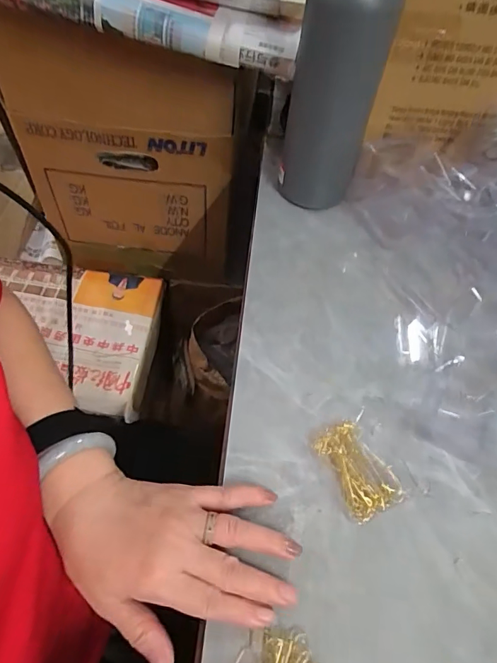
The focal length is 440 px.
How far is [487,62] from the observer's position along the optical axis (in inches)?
18.35

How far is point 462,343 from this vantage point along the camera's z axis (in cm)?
43.6

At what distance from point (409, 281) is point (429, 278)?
2.4 centimetres

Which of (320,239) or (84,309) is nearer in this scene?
(320,239)

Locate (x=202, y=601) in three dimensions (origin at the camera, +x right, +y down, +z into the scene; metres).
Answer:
(-0.029, 0.168, 0.276)

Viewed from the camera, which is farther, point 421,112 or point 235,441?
point 421,112

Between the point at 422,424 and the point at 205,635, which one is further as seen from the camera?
the point at 422,424

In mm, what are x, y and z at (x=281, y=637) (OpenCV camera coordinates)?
(21, 193, 280)

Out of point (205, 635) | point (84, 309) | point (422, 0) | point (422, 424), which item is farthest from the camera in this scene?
point (84, 309)

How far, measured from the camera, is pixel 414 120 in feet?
1.713

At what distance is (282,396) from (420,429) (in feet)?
0.392

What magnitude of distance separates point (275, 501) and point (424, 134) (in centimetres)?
45.8

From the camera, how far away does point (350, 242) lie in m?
0.506

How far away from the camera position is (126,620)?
0.277 m

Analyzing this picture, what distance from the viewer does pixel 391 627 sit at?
0.289m

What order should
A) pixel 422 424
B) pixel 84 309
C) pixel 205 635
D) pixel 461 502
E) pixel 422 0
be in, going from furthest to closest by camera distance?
pixel 84 309 > pixel 422 0 > pixel 422 424 > pixel 461 502 > pixel 205 635

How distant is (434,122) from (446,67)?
0.061 metres

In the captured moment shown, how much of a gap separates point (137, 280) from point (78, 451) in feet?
1.762

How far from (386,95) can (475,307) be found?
0.840 ft

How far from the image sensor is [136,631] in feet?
0.905

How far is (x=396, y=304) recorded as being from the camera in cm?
46.1

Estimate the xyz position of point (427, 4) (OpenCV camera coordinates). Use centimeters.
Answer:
(17.3, -31.6, 42.9)

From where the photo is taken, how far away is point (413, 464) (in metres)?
0.355
